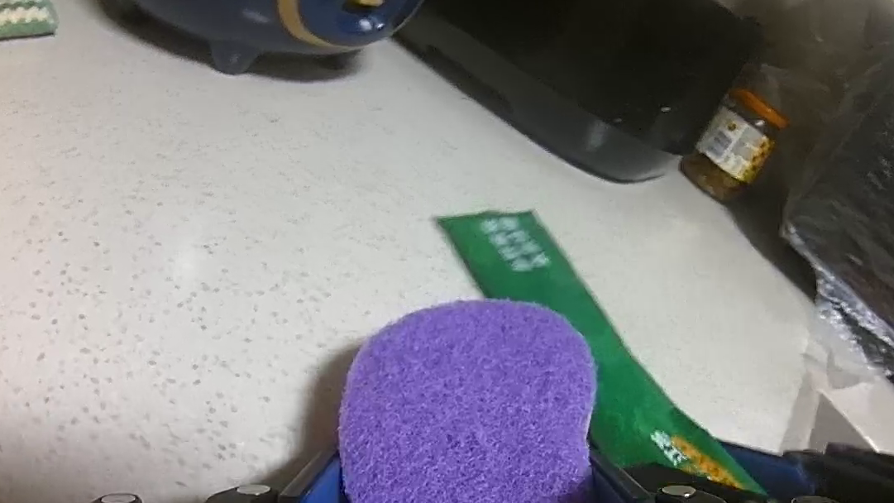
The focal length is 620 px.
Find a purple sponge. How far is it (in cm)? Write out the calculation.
Location: (466, 410)
Opposite edges: (343, 469), (589, 462)
Span in the image = √((589 − 343)² + (469 − 462)²) = 246 px
Physical span ≈ 5.5 cm
Depth = focal length × physical span / span in the image = 620 × 5.5 / 246 = 13.9 cm
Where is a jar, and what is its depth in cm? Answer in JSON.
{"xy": [737, 141], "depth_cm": 55.1}
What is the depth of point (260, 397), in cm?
18.0
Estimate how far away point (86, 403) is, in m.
0.148
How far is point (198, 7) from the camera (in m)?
0.278
